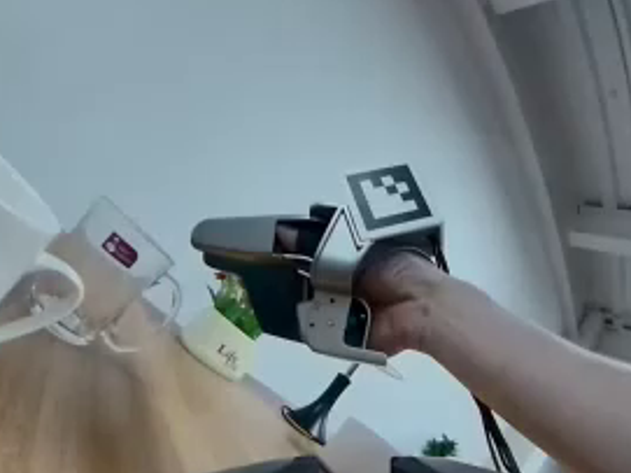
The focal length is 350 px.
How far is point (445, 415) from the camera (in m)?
2.11
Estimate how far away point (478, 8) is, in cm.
148.0
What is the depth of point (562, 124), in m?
2.06
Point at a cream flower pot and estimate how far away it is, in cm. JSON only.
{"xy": [210, 339], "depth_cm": 53.3}
